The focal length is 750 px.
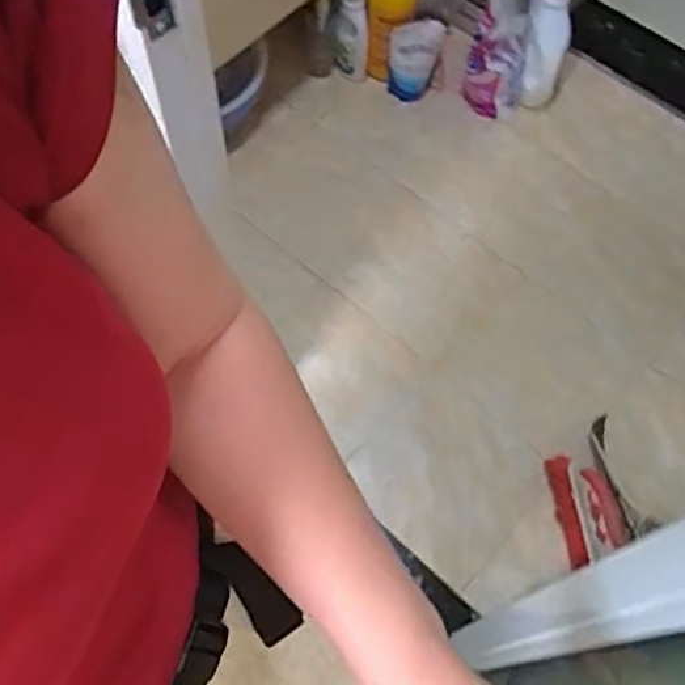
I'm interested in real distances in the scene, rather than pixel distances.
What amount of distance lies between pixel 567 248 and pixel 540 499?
54.0cm

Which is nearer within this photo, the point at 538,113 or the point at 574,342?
the point at 574,342

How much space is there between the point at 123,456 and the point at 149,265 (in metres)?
0.071

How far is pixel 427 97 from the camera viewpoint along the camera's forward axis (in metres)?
1.658

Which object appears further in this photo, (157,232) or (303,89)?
(303,89)

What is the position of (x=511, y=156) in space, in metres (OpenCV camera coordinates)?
(0.366, -0.404, 1.647)

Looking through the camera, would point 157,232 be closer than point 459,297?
Yes

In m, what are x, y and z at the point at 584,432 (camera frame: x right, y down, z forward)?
(0.441, 0.165, 1.391)

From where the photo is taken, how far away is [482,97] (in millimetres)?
1666

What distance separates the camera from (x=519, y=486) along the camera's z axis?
1340mm

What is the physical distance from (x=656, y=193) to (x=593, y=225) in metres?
0.164

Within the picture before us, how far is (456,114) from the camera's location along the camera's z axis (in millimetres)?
1650

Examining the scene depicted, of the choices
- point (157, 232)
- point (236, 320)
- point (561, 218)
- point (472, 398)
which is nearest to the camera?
point (157, 232)

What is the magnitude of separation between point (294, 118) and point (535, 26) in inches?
21.06

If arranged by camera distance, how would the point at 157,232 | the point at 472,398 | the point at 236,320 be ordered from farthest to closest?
the point at 472,398 → the point at 236,320 → the point at 157,232

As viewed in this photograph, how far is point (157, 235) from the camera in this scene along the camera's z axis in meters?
0.279

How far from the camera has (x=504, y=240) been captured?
5.099ft

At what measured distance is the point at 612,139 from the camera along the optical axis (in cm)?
168.2

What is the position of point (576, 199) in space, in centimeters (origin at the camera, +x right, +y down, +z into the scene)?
(49.5, -30.2, 160.8)

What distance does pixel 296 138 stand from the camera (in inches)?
64.58

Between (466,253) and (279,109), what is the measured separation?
1.717 feet

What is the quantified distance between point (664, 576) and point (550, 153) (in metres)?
1.329

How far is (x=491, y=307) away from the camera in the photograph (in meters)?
1.500
